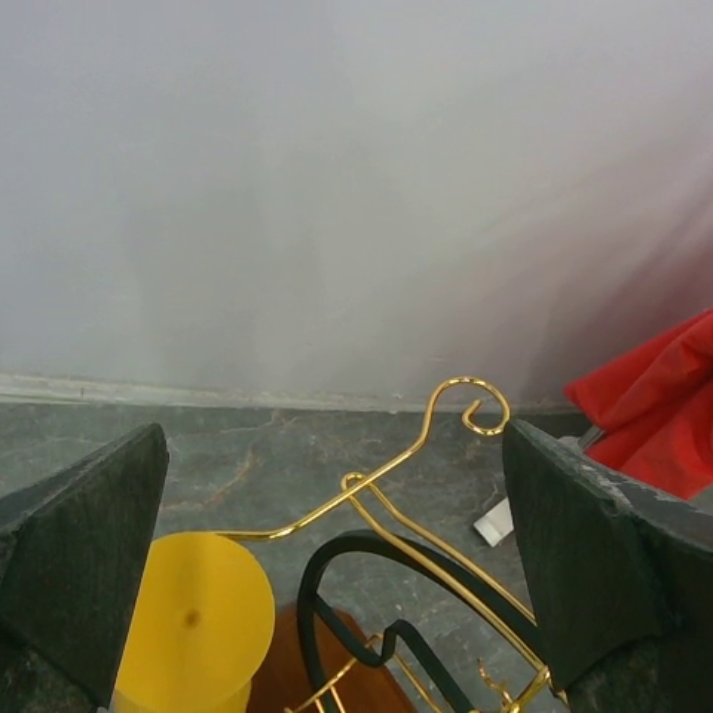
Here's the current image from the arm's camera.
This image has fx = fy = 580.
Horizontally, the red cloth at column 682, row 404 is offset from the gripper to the right.
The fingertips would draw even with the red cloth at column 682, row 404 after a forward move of 17.4 centimeters.
